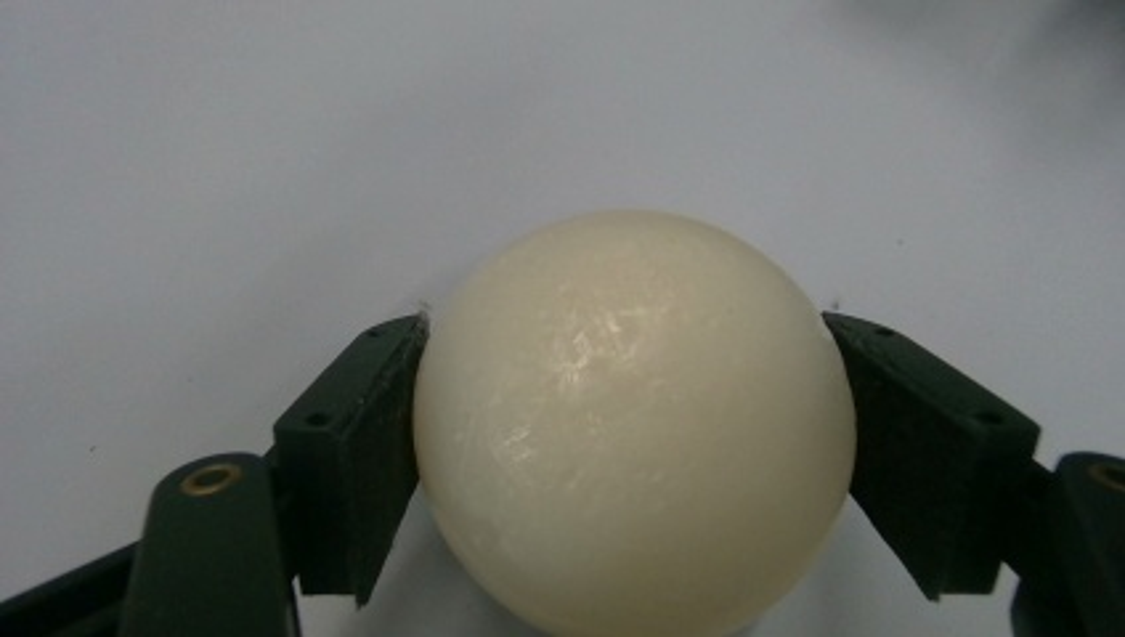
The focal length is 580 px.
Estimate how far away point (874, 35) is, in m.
0.16
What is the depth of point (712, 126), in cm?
14.3
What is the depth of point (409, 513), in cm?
9.2
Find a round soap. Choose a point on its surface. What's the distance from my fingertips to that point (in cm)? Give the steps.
Where the fingertips would meet: at (614, 351), depth: about 11.2 cm
Round soap: at (635, 418), depth: about 7.0 cm
Ahead = object depth - fingertip depth = 7.0 - 11.2 = -4.2 cm
Right of the fingertips: about -0.1 cm
Down from the fingertips: about 0.6 cm
Distance = sqrt(ahead^2 + right^2 + down^2) = sqrt((-4.2)^2 + (-0.1)^2 + 0.6^2) = 4.2 cm
